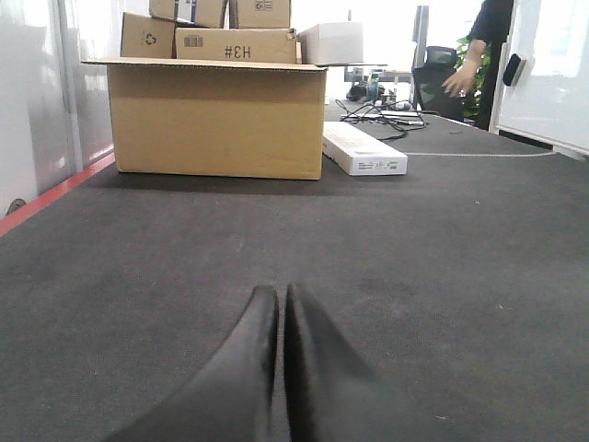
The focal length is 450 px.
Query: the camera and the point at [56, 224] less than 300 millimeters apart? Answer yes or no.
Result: no
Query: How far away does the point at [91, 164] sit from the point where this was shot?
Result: 1152 millimeters
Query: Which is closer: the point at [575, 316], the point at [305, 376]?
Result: the point at [305, 376]
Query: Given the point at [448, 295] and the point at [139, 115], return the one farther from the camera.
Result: the point at [139, 115]
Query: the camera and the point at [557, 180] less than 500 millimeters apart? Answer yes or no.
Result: no
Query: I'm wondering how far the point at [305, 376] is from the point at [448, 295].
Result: 493 millimeters
